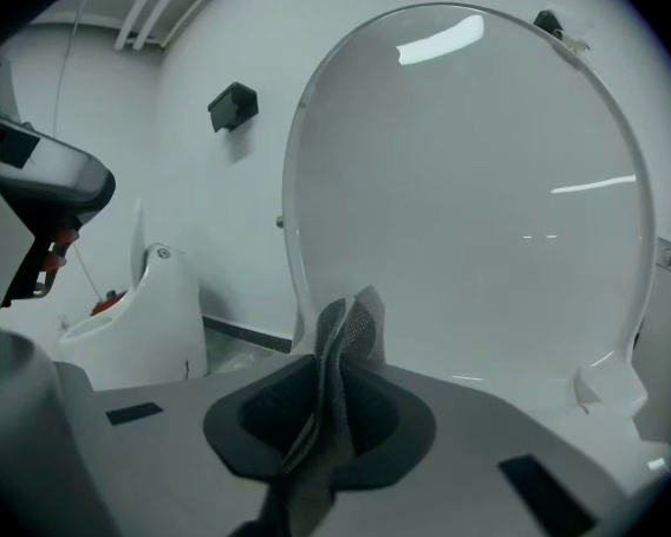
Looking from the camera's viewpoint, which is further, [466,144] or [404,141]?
[404,141]

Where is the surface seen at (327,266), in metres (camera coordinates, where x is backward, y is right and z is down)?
(-0.179, -0.008, -0.002)

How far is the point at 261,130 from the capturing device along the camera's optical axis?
53.3 centimetres

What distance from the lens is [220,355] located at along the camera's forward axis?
0.85 meters

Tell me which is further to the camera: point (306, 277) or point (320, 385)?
point (306, 277)

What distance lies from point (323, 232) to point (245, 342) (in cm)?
104.2

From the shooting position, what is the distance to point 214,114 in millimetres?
467

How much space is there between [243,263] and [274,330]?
1.156ft

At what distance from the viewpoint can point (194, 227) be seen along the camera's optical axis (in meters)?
0.83

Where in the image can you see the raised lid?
(475,175)

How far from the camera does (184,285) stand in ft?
1.99

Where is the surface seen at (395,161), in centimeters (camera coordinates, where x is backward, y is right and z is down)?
(-13.8, 5.2, -9.2)

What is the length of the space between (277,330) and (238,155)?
797 millimetres

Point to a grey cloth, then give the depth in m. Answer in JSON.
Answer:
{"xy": [344, 347], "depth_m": 0.106}

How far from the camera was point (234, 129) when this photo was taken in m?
0.57

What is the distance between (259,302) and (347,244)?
0.75 metres

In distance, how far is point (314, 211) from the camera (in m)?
0.17

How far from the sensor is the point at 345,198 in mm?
162

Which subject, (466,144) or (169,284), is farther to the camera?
(169,284)
